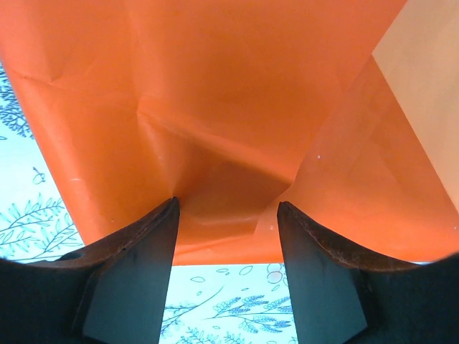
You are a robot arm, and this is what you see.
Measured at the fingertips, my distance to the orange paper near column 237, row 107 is 52 mm.
